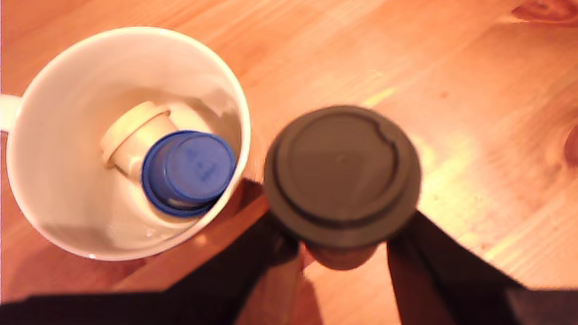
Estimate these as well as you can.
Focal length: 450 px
Straight-line distance, the blue capsule near [187, 171] to the dark brown capsule near [344, 176]? A rough figure will do. Answer in a sentence.
Answer: The actual distance between the blue capsule near [187, 171] and the dark brown capsule near [344, 176] is close to 3 in.
Would a 0.6 in slot accommodate the dark brown capsule near [344, 176] widthwise?
Answer: no
Compute the depth of the cream capsule near [135, 138] in camera coordinates. A rough figure will do. Answer in a sentence.
Answer: The z-distance from the camera to the cream capsule near [135, 138] is 8 in.
Which sits in front relative to the camera, the blue capsule near [187, 171] or the dark brown capsule near [344, 176]? Answer in a sentence.
Answer: Between the blue capsule near [187, 171] and the dark brown capsule near [344, 176], the one closer to the camera is the dark brown capsule.
